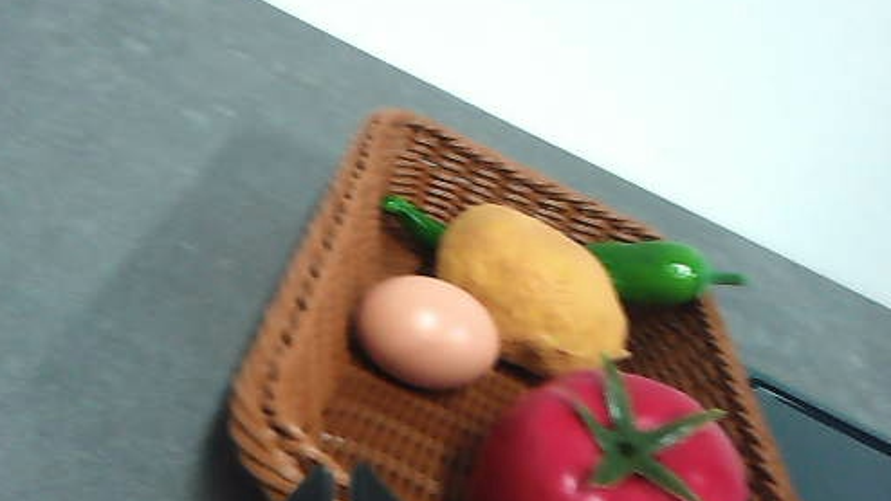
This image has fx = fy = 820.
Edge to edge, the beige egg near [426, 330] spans 58mm.
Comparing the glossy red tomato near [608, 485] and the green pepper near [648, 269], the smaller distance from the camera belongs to the glossy red tomato.
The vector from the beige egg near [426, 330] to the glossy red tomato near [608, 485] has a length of 98mm.
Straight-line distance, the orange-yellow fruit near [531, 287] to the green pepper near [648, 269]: 87mm.
